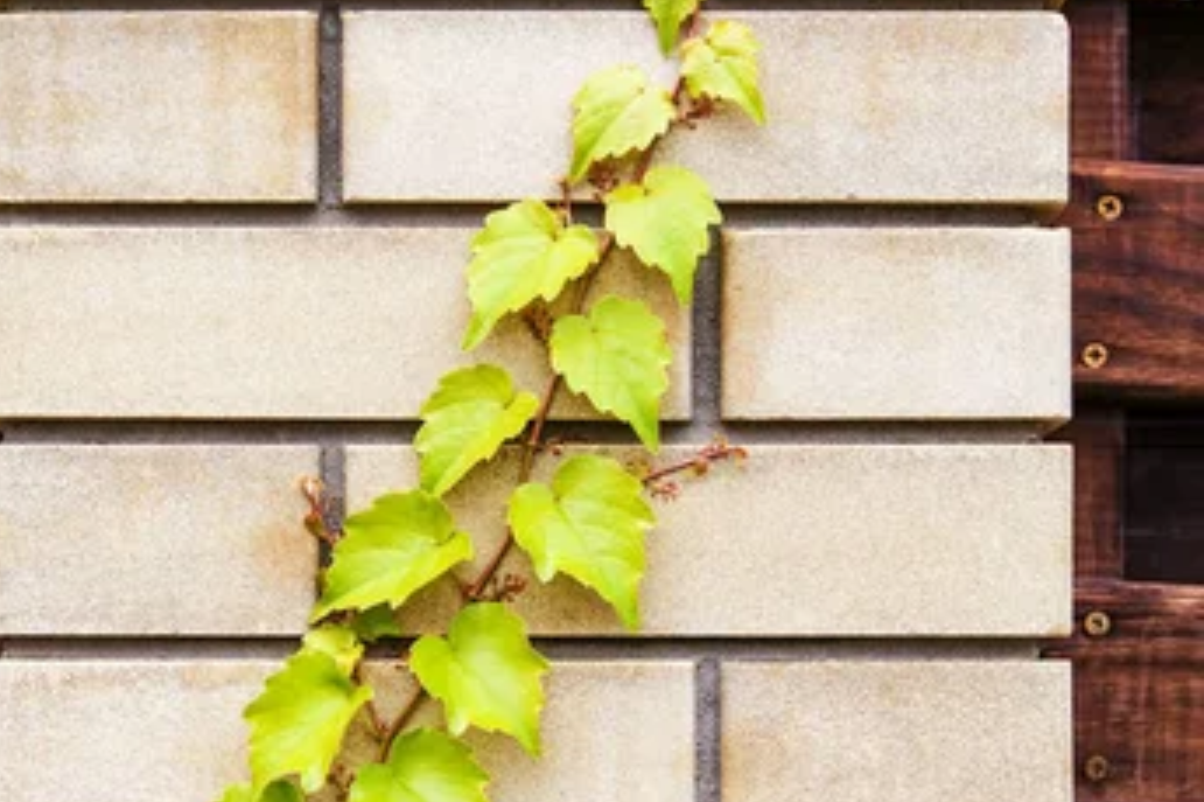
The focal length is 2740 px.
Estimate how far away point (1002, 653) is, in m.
0.99
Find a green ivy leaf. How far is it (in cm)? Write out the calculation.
Location: (586, 530)
Opposite edges: (551, 485), (638, 621)
Apparent size = √((638 − 551)² + (621 − 485)²) = 161 px
Actual size ≈ 5.7 cm
Depth = focal length × actual size ÷ apparent size = 2740 × 5.7 ÷ 161 = 97.0 cm
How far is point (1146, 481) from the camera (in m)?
1.10
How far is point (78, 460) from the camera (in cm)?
99.4
